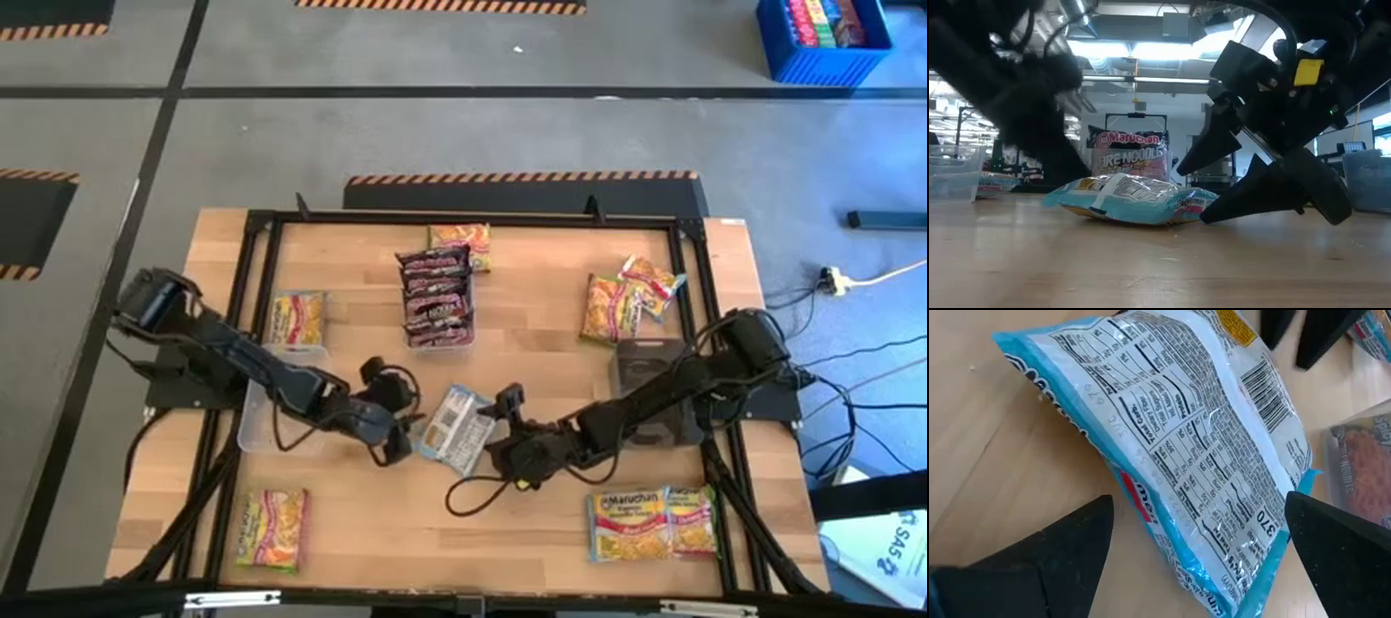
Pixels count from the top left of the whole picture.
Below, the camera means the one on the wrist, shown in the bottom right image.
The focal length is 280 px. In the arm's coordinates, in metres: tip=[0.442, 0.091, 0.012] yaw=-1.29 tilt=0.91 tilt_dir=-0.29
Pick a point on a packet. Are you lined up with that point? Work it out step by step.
Packet: pixel (1386, 472)
Going straight down, the gripper lands at: (1196, 510)
Offset right in the picture ≈ 0.149 m
Offset up in the picture ≈ 0.040 m
Picture right, in the arm's axes = (cos(yaw), sin(yaw)) = (cos(-1.29), sin(-1.29)) = (0.277, -0.961)
Picture up, in the arm's axes = (-sin(yaw), cos(yaw)) = (0.961, 0.277)
Move = offset right * picture right + offset up * picture up = 0.149 * (0.277, -0.961) + 0.040 * (0.961, 0.277) = (0.080, -0.132) m
Goal = tip + move = (0.442, 0.091) + (0.080, -0.132) = (0.522, -0.041) m
Length of the move = sqrt(0.080^2 + (-0.132)^2) = 0.154 m
Lined up (within 0.02 m)? 0.154 >= 0.02, so no
